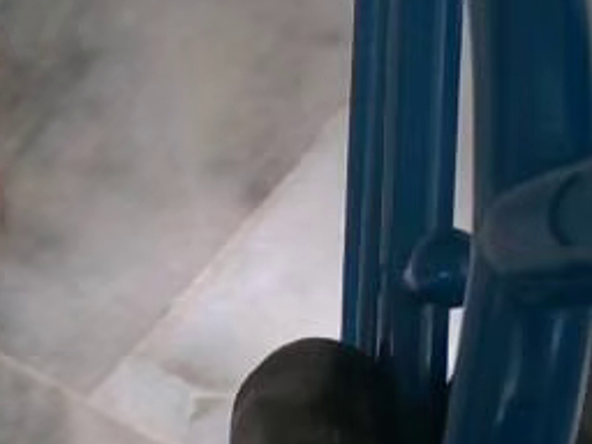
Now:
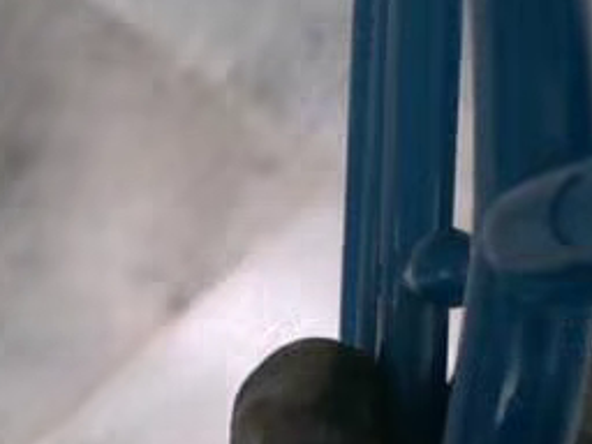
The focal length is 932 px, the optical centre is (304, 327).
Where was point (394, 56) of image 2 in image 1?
on the gripper
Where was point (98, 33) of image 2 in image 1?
out of view
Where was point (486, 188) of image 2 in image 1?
on the gripper
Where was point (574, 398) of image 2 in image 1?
on the gripper
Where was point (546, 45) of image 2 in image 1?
on the gripper
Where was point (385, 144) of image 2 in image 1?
on the gripper
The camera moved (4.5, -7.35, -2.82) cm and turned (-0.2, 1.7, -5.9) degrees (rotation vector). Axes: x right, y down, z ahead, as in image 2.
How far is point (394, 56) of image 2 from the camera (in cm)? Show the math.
Match in image 1: it moves with the camera, so can't triangulate
Depth ≈ 9.7 cm
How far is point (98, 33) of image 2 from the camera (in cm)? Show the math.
Match in image 1: out of view, so can't triangulate
Depth ≈ 59.1 cm
